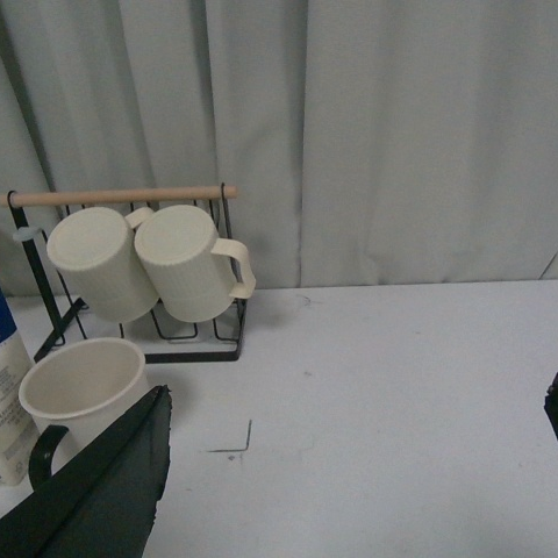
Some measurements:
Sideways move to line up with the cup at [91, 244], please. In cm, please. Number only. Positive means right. -20.1
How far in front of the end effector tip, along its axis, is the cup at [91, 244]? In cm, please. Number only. 30.5
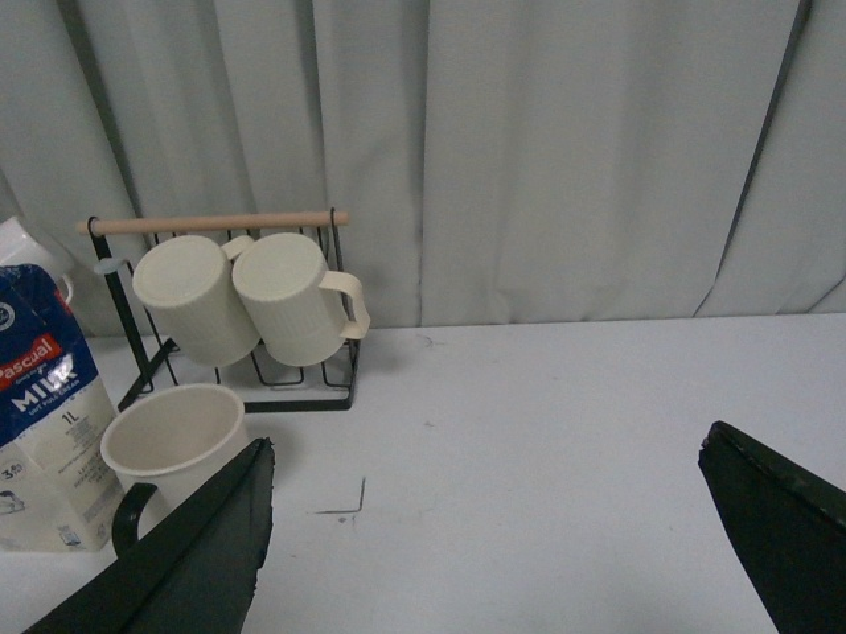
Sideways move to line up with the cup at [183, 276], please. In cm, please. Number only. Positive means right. -20.2
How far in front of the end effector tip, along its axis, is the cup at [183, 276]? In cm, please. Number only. 30.6
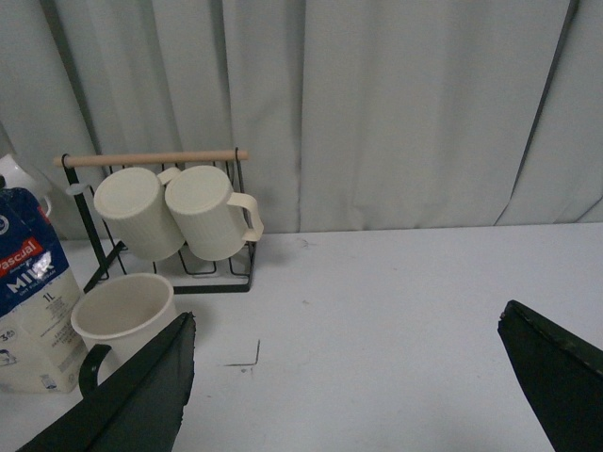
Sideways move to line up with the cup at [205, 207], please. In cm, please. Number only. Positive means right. -11.4
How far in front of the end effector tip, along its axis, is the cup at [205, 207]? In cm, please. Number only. 29.1
